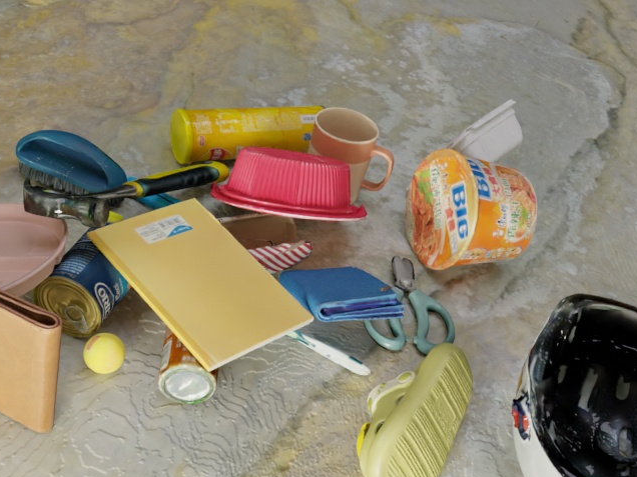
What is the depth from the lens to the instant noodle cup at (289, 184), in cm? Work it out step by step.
Opposite edges: (211, 189), (367, 213)
Physical size across the view ≈ 19.1 cm
Size in the image = √((367 − 211)² + (213 − 189)²) = 158 px
Focal length ≈ 920 px
Depth = focal length × physical size / size in the image = 920 × 19.1 / 158 = 111.2 cm
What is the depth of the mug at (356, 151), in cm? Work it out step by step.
Opposite edges: (319, 111), (383, 187)
Physical size across the view ≈ 13.1 cm
Size in the image = √((383 − 319)² + (187 − 111)²) = 99 px
Depth = focal length × physical size / size in the image = 920 × 13.1 / 99 = 121.7 cm
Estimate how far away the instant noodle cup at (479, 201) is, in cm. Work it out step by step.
Opposite edges: (406, 208), (536, 208)
Physical size across the view ≈ 16.5 cm
Size in the image = 536 − 406 = 130 px
Depth = focal length × physical size / size in the image = 920 × 16.5 / 130 = 116.8 cm
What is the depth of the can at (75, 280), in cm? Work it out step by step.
Opposite edges: (116, 270), (62, 331)
Physical size across the view ≈ 8.6 cm
Size in the image = √((116 − 62)² + (331 − 270)²) = 81 px
Depth = focal length × physical size / size in the image = 920 × 8.6 / 81 = 97.7 cm
